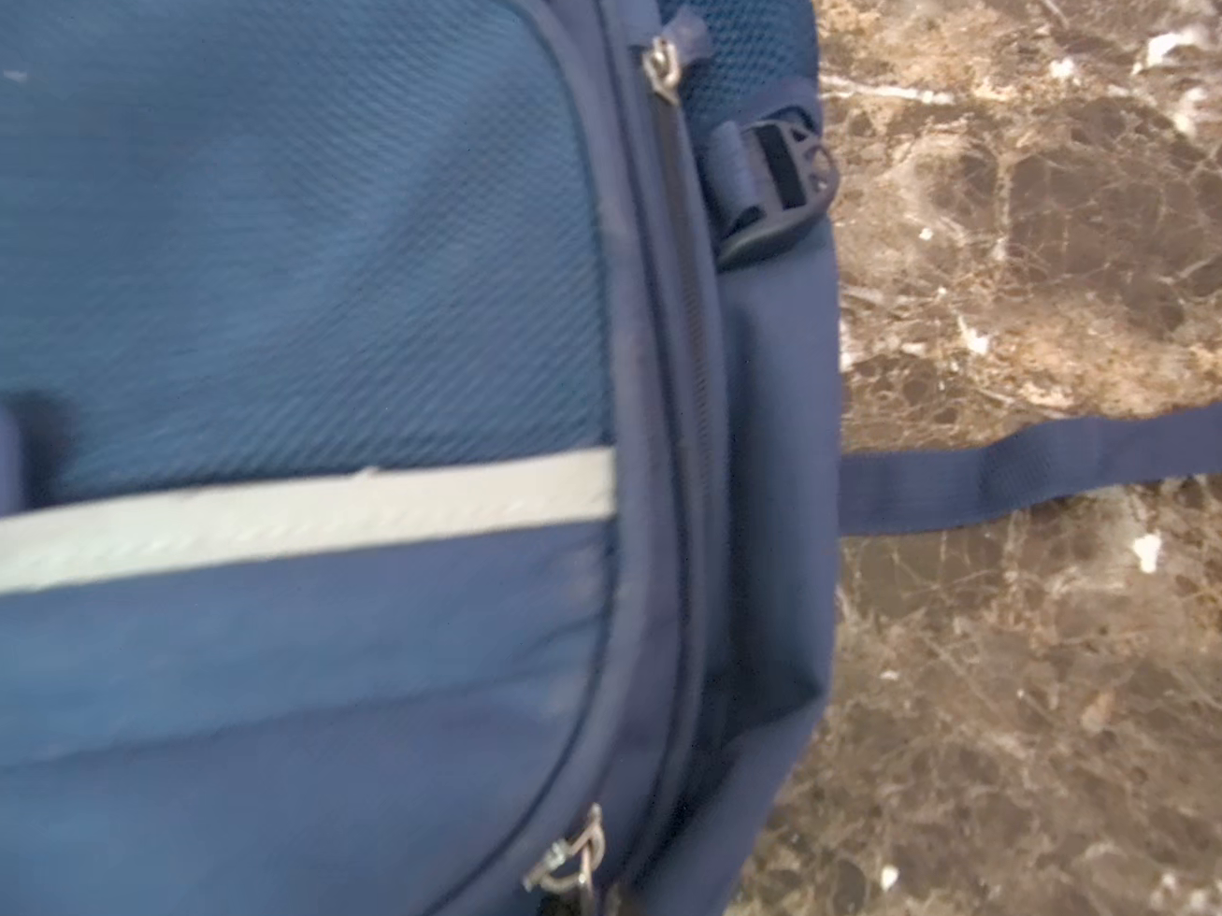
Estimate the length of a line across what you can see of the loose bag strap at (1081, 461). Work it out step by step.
Real size ≈ 2.1 cm
Edges: (1074, 419), (1087, 491)
Apparent size = √((1087 - 1074)² + (491 - 419)²) = 73 px
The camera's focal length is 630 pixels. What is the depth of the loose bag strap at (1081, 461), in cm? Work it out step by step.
Depth = focal length · real size / apparent size = 630 · 2.1 / 73 = 18.1 cm
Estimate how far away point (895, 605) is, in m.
0.19
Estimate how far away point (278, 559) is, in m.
0.08
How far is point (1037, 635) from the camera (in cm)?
18.2
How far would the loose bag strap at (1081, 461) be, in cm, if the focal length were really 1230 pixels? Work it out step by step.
Depth = focal length · real size / apparent size = 1230 · 2.1 / 73 = 35.4 cm
